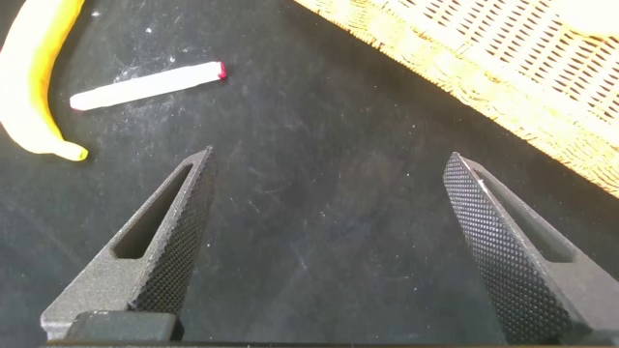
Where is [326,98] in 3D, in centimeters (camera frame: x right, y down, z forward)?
(1.6, -6.8, 27.0)

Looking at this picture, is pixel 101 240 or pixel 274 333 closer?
pixel 274 333

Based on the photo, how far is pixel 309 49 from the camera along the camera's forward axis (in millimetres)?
275

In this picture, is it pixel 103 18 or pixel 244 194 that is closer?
pixel 244 194

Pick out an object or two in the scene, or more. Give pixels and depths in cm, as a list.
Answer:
- banana [35,78]: 29.3 cm
- marker [145,86]: 29.1 cm

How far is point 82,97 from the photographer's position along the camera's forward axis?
0.974 feet

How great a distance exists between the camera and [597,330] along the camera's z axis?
65mm

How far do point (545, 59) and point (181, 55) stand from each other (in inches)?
12.14

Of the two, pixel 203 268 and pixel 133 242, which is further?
pixel 203 268

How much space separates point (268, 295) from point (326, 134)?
0.145 metres

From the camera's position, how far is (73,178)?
0.303 meters

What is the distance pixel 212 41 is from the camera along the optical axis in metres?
0.289

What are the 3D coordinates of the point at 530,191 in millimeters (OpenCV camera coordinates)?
(172, 11, 241)

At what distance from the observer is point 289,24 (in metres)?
0.279

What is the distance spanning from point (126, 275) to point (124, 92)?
28.0cm

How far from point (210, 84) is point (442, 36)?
197 millimetres

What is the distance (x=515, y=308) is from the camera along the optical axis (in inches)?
3.43

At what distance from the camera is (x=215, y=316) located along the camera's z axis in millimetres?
273
